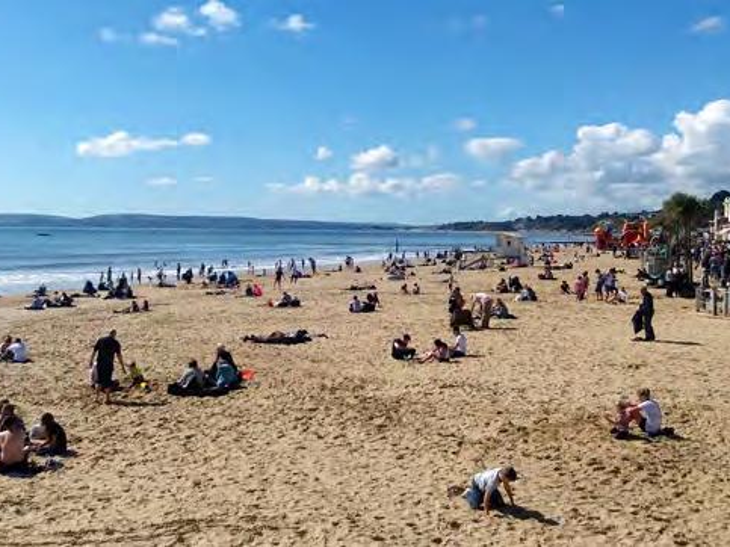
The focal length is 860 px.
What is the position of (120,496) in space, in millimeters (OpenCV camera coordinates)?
(-2550, 2323, 8845)

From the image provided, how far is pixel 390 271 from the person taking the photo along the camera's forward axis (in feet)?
161

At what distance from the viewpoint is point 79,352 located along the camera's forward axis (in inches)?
732

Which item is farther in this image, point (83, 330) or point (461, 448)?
point (83, 330)

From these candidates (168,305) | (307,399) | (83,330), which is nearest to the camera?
(307,399)

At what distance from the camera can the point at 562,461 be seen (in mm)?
9870

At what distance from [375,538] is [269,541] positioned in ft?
3.08

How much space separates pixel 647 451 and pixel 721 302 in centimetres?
1389

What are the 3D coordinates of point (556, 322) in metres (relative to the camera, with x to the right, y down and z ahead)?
(4.92, 1.26, 22.26)

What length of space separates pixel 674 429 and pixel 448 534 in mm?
4712

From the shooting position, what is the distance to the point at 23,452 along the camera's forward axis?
976 cm

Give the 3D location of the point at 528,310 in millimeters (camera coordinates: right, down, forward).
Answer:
(4745, 1080, 25240)

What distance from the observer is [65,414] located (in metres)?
12.6

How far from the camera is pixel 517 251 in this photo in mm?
51430

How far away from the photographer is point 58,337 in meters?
21.2

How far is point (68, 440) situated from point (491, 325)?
1286 cm

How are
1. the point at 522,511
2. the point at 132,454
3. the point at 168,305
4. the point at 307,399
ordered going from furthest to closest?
1. the point at 168,305
2. the point at 307,399
3. the point at 132,454
4. the point at 522,511

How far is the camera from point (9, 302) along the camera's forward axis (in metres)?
33.4

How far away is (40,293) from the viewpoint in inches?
1356

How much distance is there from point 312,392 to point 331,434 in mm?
2681

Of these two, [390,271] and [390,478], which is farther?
[390,271]

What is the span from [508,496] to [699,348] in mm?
10313

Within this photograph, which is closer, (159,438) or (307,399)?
(159,438)
